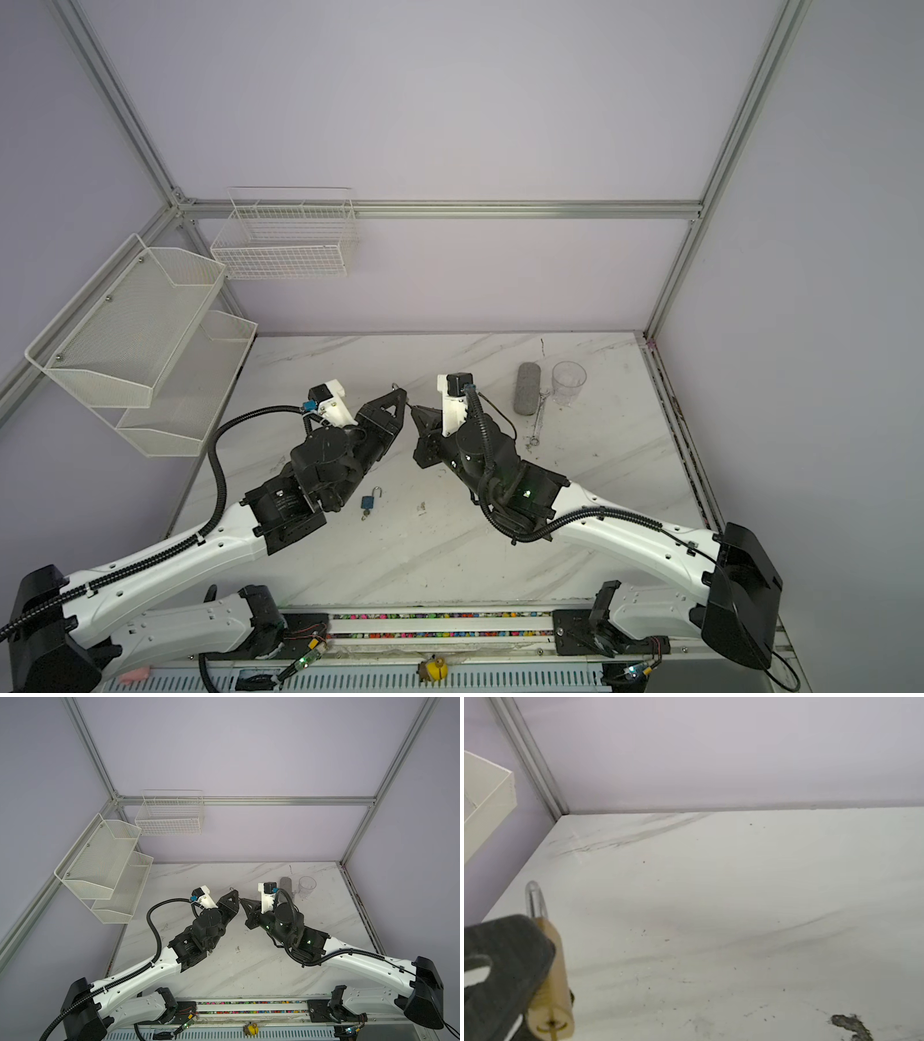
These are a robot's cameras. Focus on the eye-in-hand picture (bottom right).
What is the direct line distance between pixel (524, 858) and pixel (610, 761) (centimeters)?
roughly 23.8cm
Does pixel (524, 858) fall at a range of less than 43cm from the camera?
no
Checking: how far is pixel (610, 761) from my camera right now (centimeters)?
roughly 72.1cm
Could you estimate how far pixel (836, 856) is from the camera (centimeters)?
roughly 55.4cm
